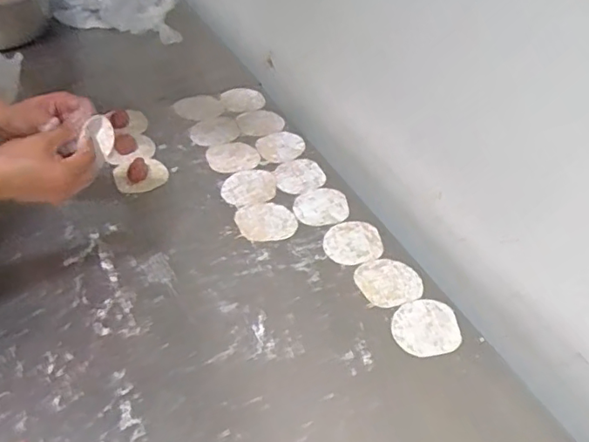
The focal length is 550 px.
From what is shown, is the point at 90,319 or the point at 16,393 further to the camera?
the point at 90,319

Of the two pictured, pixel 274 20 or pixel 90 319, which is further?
pixel 274 20

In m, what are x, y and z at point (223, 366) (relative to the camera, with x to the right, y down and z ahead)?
(-0.080, 0.164, 0.629)

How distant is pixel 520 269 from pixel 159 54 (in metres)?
0.939

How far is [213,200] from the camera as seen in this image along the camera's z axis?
834 mm

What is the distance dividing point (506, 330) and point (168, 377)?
1.342ft

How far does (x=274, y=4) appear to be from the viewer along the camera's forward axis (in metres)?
1.256

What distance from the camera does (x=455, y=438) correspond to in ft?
1.865

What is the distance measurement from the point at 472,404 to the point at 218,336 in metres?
0.298

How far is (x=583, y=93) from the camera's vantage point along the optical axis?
24.99 inches

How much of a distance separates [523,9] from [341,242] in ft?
1.251

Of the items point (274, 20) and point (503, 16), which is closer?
point (503, 16)

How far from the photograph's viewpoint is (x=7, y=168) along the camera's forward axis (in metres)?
0.572

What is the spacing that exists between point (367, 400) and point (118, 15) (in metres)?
1.005

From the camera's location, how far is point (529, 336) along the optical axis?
0.658m

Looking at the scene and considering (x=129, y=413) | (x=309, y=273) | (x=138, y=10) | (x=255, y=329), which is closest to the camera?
(x=129, y=413)

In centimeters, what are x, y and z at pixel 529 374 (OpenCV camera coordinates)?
(28.2, 18.4, 65.0)

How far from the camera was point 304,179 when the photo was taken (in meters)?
0.872

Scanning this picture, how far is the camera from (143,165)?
886 mm

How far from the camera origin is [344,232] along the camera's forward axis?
78.9 centimetres

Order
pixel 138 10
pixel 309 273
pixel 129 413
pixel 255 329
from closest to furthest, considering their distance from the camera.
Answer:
pixel 129 413, pixel 255 329, pixel 309 273, pixel 138 10

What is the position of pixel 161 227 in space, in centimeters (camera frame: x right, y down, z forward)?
(-18.9, 1.0, 79.1)
